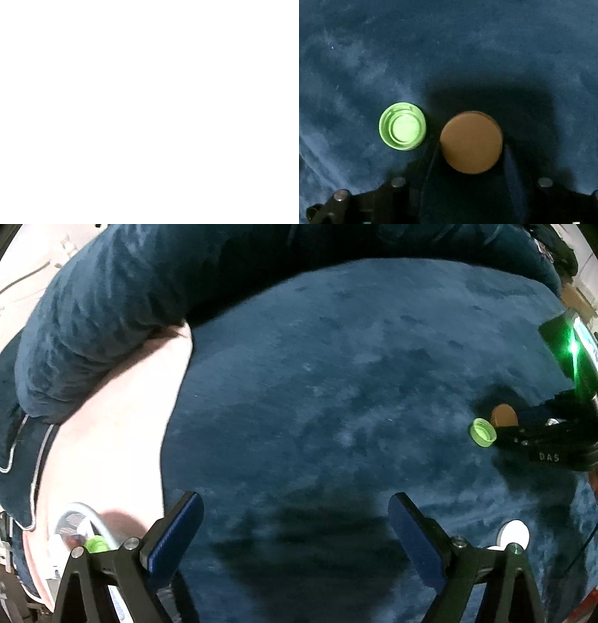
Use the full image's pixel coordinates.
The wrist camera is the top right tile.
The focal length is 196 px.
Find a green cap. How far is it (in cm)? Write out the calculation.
Position in the image: (402, 126)
Opposite edges: (402, 102), (402, 151)
Apparent size = 151 - 102 = 49 px
True size ≈ 3.1 cm
Depth = focal length × true size / apparent size = 196 × 3.1 / 49 = 12.4 cm
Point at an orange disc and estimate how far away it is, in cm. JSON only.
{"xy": [470, 142], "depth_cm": 11.1}
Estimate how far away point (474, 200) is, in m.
0.11
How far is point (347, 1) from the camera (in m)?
0.15
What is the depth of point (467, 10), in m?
0.14
